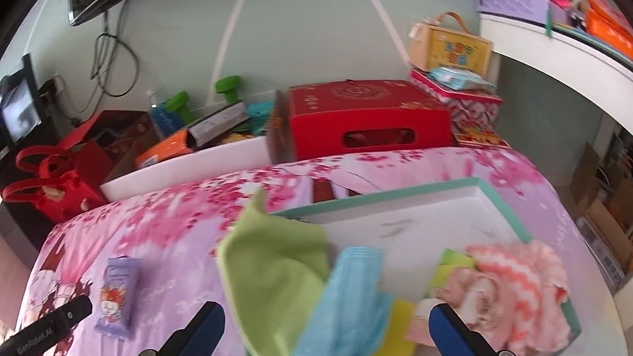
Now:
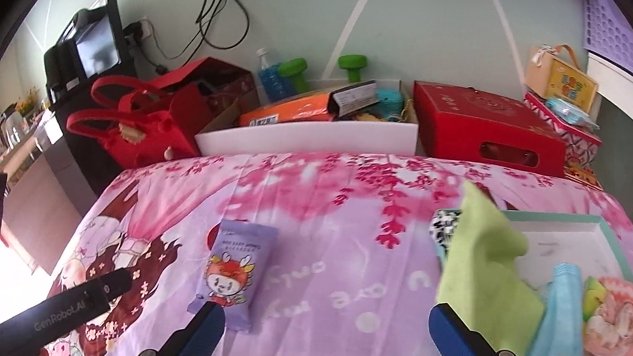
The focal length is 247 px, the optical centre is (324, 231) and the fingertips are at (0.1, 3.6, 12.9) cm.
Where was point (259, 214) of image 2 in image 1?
[138, 249]
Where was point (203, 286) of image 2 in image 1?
[100, 310]
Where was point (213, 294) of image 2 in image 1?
[104, 315]
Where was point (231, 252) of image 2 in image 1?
[113, 283]
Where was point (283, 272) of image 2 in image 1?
[149, 292]
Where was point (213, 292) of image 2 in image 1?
[104, 313]
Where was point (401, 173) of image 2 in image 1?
[245, 187]
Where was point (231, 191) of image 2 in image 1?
[122, 232]
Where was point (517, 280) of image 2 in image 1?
[308, 271]
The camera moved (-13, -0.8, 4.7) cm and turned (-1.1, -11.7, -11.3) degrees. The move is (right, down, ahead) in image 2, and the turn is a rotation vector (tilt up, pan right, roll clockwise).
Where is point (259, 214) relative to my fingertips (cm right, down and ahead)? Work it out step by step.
Same point in image 1: (138, 249)
Lens distortion: too large to triangulate
Depth ≈ 28.3 cm
Right of the camera ≈ -7.6 cm
Down from the camera ≈ -2.0 cm
Offset = (right, down, depth) - fingertips = (-7.6, -2.0, 28.3) - (0.1, 3.6, 12.9) = (-7.7, -5.6, 15.4) cm
Would closing now pinch that exact spot? no
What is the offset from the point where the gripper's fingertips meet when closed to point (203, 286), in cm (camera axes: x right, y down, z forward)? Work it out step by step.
Same point in image 1: (100, 310)
Lens distortion: too large to triangulate
Depth ≈ 19.7 cm
Right of the camera ≈ -10.7 cm
Down from the camera ≈ 4.8 cm
Offset = (right, down, depth) - fingertips = (-10.7, 4.8, 19.7) - (0.1, 3.6, 12.9) = (-10.8, 1.2, 6.8) cm
Would closing now pinch that exact spot? no
